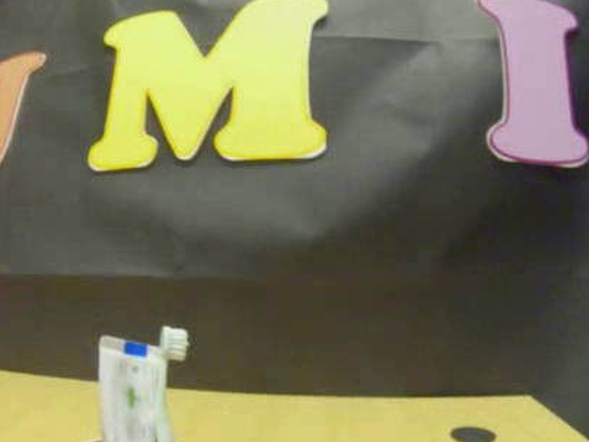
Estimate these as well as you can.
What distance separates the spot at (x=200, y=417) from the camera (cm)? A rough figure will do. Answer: 51 centimetres or so.
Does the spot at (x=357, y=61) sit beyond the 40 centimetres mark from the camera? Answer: Yes.
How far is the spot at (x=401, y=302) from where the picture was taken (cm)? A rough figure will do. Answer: 59 centimetres or so.
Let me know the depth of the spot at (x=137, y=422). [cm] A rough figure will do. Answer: 21 centimetres.
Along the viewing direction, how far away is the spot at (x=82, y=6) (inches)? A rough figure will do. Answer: That's 28 inches.
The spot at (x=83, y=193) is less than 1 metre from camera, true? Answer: Yes.
